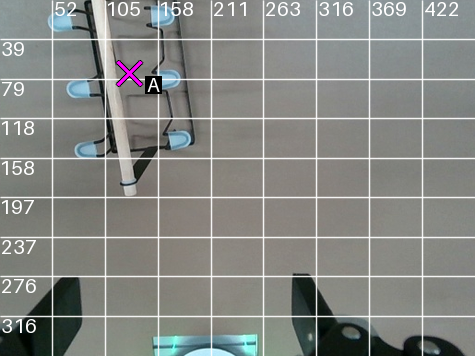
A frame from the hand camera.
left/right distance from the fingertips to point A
left by 11.2 centimetres
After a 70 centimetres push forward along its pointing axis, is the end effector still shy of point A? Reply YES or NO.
NO
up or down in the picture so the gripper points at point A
up
